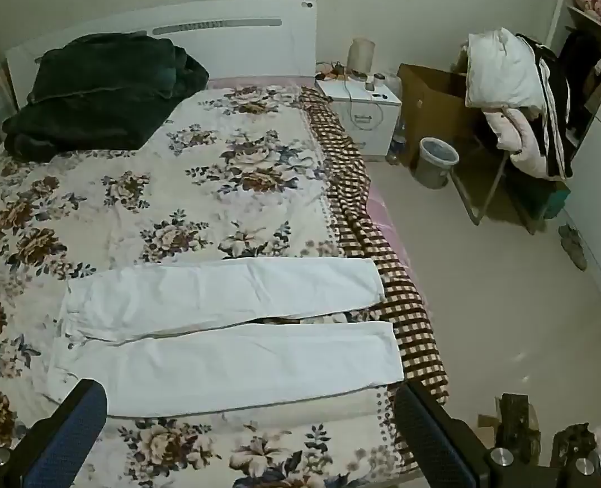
the point at 290,241 camera depth (centimeters) = 114.1
distance from the point at 471,358 to the point at 239,247 (centimeters) = 130.6
far object the point at 94,9 vs the point at 118,212 = point at 94,9
the point at 118,212 ↔ the point at 150,110 distance (centimeters) = 69.9
the point at 239,247 camera range (centimeters) = 110.9
which farther the point at 150,110 or the point at 252,352 = point at 150,110
camera range to the point at 471,358 (centimeters) = 155.6
